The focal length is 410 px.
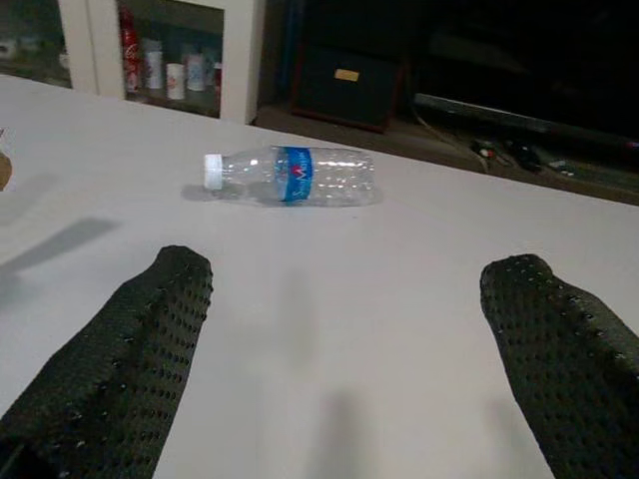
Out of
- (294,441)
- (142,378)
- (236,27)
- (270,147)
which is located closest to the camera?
(142,378)

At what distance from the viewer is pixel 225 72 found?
911 millimetres

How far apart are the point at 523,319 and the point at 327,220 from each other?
276 millimetres

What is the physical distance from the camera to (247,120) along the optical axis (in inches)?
38.00

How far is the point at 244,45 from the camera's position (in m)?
0.88

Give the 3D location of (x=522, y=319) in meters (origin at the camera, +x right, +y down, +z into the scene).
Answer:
(0.044, 0.019, 0.085)

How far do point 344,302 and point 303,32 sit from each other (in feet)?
2.60

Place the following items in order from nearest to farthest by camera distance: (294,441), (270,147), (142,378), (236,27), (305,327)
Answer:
1. (142,378)
2. (294,441)
3. (305,327)
4. (270,147)
5. (236,27)

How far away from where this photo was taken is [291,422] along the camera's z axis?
7.53 inches

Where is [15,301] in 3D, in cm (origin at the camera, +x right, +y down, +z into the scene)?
(-16.6, 3.9, 22.4)

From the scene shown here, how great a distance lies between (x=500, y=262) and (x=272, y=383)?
147 mm

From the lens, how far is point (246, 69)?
901 millimetres

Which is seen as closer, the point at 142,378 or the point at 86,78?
the point at 142,378

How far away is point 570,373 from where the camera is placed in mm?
70

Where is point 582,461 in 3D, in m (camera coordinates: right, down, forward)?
(0.045, 0.038, 0.067)

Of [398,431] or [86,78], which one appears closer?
[398,431]

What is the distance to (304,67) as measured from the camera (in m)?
0.93

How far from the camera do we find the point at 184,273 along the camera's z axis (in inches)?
3.32

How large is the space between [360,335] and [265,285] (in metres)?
0.07

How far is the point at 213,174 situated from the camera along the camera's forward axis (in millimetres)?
337

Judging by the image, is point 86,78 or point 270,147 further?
point 86,78

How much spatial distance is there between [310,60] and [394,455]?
882 millimetres

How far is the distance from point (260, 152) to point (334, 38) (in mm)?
639
